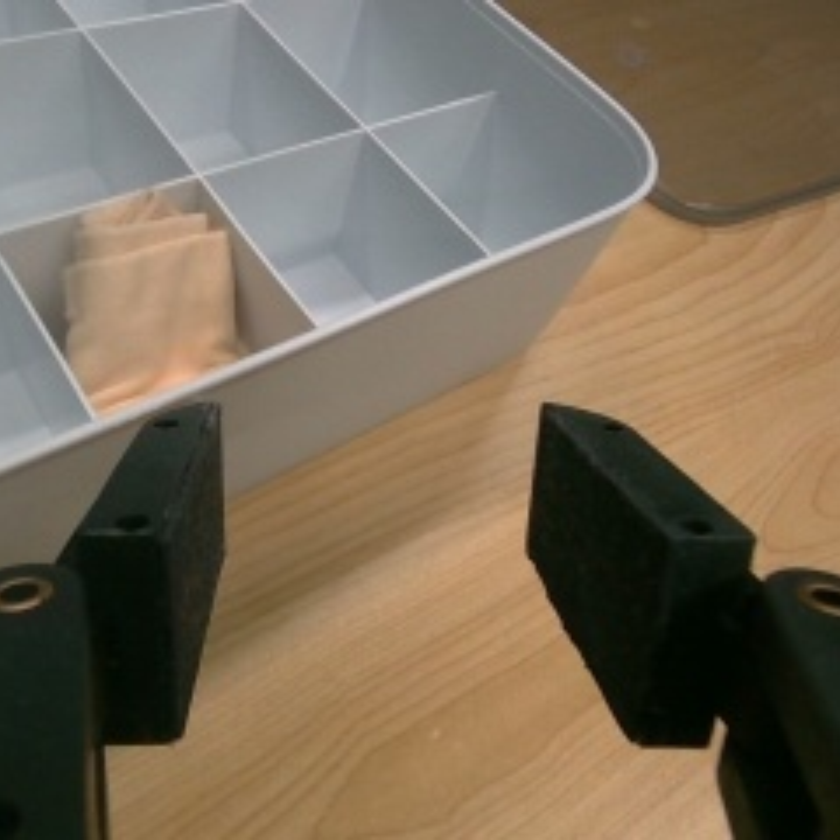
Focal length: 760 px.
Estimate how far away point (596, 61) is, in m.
0.403
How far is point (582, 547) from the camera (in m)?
0.087
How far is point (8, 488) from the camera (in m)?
0.142
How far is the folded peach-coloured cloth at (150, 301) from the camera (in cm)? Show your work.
Real size ≈ 4.6 cm
Opposite edges: (67, 309), (231, 295)
Size in the image = sqrt((231 - 67)^2 + (309 - 295)^2) = 165 px
Depth = focal length * real size / size in the image = 760 * 4.6 / 165 = 21.2 cm
